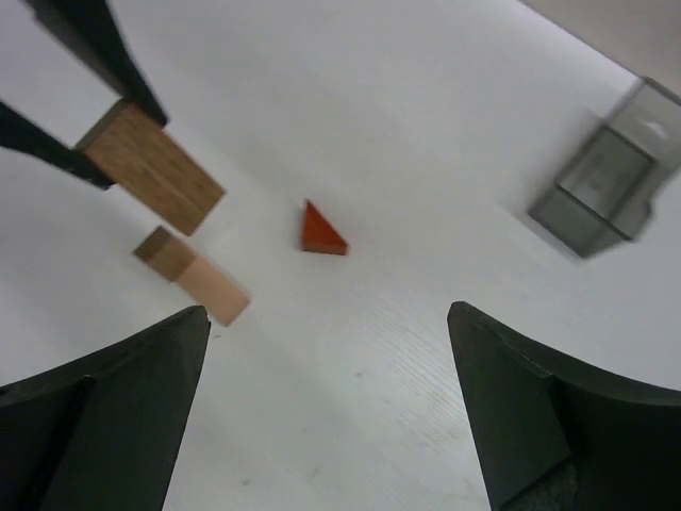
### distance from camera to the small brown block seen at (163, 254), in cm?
32.0 centimeters

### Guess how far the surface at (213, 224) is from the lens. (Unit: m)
0.397 meters

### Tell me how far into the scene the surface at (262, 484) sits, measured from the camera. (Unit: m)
0.332 meters

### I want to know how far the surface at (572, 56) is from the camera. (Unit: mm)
471 millimeters

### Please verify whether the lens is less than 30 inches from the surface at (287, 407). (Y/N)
Y

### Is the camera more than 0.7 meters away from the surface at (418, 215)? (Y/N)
N

